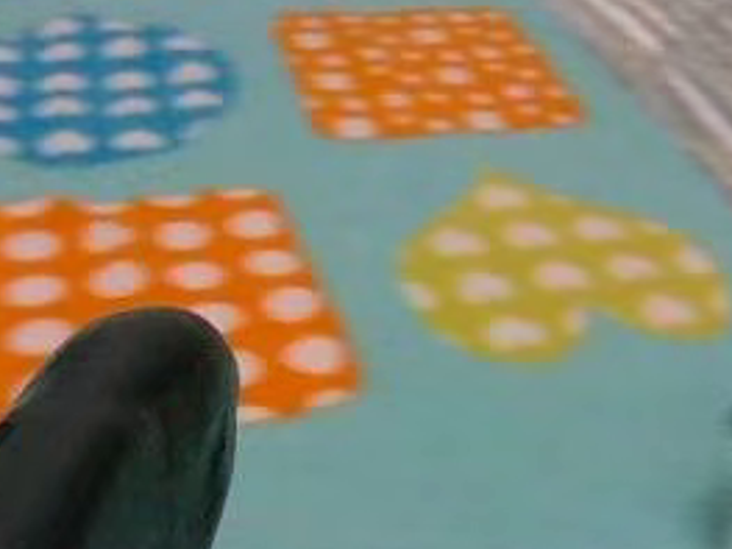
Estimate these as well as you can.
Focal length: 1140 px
Seen from the camera, the spot at <527, 68> lies further off than the spot at <619, 438> by about 9.2 in.
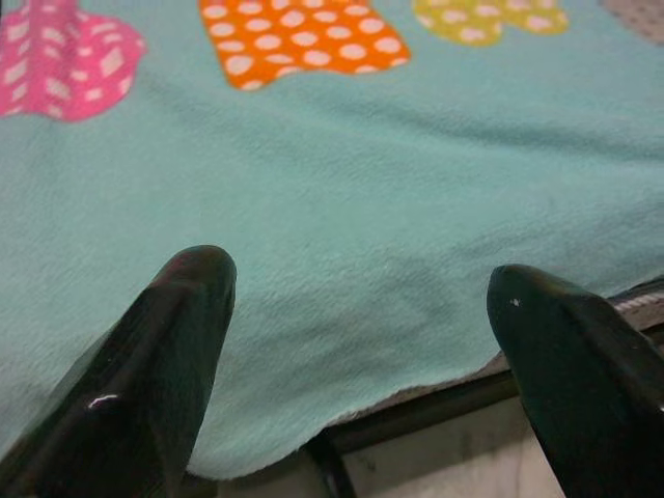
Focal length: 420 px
Seen from the camera, the spot at <641, 132> lies further off than the spot at <392, 280> by about 2.0 in.
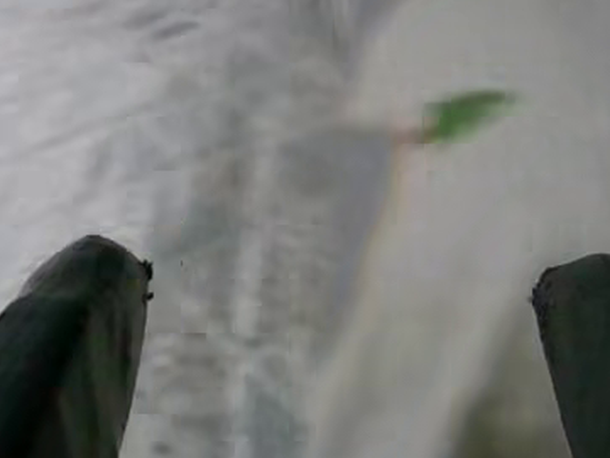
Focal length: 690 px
Seen from the camera, the spot at <291, 7> lies further off than the spot at <242, 254> by about 14.3 in.
